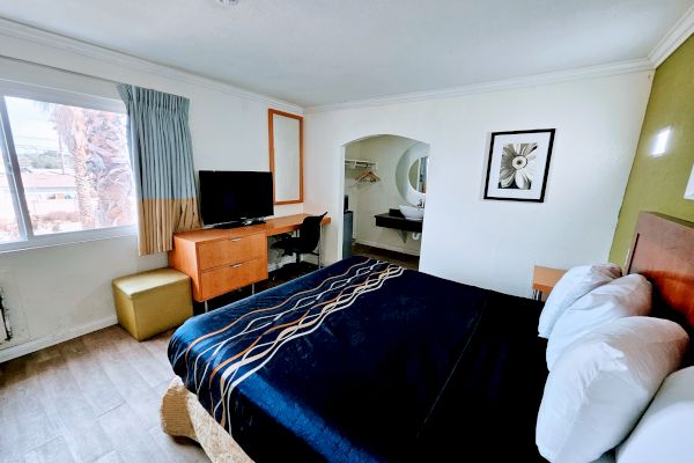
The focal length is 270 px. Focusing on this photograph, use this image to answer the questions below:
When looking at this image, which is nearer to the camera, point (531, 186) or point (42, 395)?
point (42, 395)

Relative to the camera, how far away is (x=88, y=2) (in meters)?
1.56

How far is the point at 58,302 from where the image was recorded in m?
2.24

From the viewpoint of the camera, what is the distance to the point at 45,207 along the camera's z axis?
6.98ft

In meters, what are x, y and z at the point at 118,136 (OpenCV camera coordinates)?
(-2.02, -0.85, 2.42)

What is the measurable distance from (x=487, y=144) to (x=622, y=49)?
42.7 inches

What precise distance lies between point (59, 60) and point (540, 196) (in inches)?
164

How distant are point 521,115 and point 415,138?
3.43ft

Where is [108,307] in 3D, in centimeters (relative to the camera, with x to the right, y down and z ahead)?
(-219, 70, 251)

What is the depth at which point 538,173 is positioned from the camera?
8.57 ft

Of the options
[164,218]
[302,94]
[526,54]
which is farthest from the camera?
[302,94]

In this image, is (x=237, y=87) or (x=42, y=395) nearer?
(x=42, y=395)

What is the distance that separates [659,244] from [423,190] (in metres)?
3.61

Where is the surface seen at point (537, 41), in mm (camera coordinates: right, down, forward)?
(1315, -1315, 1885)

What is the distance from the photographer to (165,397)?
1.45 metres

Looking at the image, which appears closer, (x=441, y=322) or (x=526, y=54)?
(x=441, y=322)

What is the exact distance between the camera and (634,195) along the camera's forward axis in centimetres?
211

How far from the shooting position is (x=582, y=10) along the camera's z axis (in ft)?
5.05

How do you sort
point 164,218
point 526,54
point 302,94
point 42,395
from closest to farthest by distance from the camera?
point 42,395 < point 526,54 < point 164,218 < point 302,94

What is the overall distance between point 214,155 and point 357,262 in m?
2.06

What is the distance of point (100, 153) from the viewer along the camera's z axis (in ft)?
7.66

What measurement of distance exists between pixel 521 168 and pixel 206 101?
3.33 m

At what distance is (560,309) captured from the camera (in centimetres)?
137
